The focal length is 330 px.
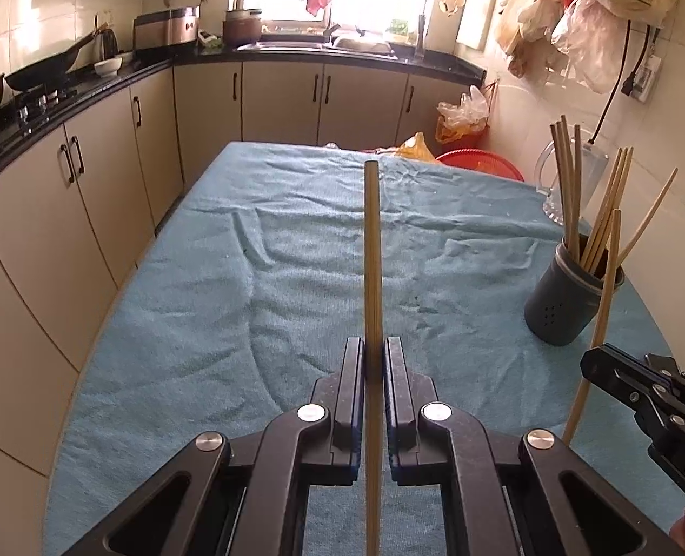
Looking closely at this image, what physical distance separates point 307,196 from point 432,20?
5.523 feet

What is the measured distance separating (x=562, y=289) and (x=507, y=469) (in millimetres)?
278

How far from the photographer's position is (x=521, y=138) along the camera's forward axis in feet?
3.076

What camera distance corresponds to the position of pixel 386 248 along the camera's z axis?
1.288ft

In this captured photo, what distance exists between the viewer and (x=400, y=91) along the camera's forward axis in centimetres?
127.9

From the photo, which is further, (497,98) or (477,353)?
(497,98)

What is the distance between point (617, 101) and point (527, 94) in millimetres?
440

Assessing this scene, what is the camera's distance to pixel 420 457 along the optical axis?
67 mm

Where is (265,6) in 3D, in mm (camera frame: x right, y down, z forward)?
(-504, -1579, 1442)

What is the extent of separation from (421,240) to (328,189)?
0.158 m

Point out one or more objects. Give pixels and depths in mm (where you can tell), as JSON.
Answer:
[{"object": "clear glass jug", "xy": [592, 171]}, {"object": "blue cloth", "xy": [215, 306], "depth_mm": 302}, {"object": "single wooden chopstick", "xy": [373, 280], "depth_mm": 134}]

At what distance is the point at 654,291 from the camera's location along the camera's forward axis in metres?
0.429

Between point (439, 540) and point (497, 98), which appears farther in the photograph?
point (497, 98)

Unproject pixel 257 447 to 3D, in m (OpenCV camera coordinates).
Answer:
(-0.021, 0.041, 0.071)

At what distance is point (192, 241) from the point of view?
0.361 meters

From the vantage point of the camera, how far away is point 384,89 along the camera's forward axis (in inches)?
50.37

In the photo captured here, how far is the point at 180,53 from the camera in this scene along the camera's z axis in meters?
1.171

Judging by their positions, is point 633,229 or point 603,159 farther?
point 633,229
